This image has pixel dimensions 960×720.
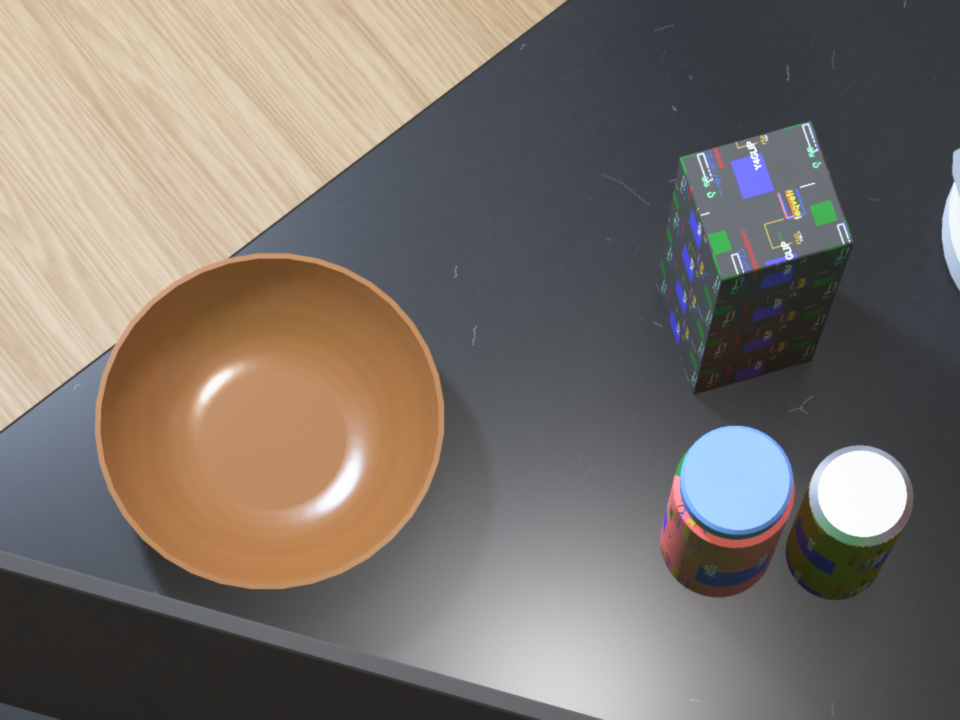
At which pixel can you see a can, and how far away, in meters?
[848, 522], 1.601 meters

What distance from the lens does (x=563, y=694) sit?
1710mm

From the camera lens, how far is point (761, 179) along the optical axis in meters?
1.579

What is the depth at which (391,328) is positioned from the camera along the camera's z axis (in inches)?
68.25

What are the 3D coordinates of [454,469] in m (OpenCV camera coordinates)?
(-0.014, 0.061, 1.747)

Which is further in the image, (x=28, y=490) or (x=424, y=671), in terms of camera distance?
(x=28, y=490)

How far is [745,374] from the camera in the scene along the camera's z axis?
1750mm

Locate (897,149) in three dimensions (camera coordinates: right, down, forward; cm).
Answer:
(23.8, -12.0, 180.2)

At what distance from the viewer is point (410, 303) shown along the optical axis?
5.822ft

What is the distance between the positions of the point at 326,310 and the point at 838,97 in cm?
32.2

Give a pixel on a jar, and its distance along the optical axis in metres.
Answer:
(726,511), 1.594 metres

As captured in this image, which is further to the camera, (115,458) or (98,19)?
(98,19)

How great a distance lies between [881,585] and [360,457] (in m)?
0.294

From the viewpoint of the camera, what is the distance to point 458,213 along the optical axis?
179.0 centimetres

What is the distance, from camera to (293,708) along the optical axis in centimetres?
139.1

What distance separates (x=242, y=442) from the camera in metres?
1.747

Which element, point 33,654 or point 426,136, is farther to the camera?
point 426,136

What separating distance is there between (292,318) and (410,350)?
0.074m

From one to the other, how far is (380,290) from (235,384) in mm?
101
